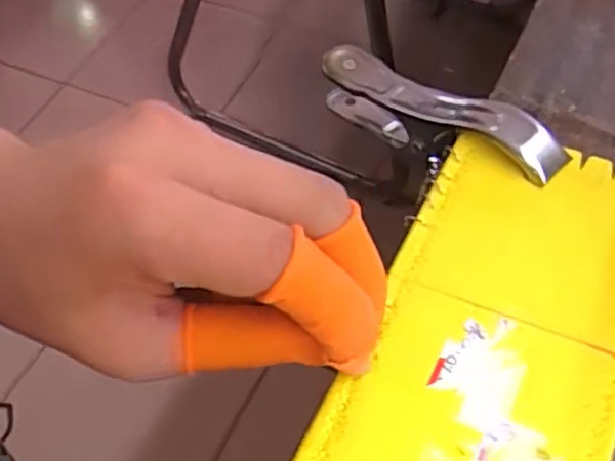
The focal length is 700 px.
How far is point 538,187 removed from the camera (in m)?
0.251

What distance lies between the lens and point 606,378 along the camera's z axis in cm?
20.8

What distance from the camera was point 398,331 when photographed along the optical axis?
0.223 m

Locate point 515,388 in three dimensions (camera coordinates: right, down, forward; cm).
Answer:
(6.2, 4.7, 20.8)

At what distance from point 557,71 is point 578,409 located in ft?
0.517

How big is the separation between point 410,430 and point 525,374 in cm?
3.9

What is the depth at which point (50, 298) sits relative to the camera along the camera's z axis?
0.199 meters

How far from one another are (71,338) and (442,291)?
0.382 feet

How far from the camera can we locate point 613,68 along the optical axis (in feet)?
0.989

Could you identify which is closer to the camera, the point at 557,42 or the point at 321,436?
the point at 321,436

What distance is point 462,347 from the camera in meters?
0.218

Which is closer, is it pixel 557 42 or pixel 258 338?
pixel 258 338

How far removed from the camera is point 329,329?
19.3cm

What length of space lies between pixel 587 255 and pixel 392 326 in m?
0.071

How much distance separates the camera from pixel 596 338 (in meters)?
0.216

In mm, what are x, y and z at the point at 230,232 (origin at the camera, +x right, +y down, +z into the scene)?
(-20, 0, 182)

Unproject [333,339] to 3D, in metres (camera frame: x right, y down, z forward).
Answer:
(0.007, 0.031, 0.195)

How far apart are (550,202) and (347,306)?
98 millimetres

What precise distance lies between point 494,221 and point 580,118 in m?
0.075

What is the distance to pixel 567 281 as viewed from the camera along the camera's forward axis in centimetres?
22.8

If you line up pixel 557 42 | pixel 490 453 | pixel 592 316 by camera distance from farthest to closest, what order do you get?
pixel 557 42 > pixel 592 316 > pixel 490 453

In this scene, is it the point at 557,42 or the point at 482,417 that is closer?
the point at 482,417

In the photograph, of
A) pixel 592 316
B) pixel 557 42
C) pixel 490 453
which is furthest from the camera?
pixel 557 42
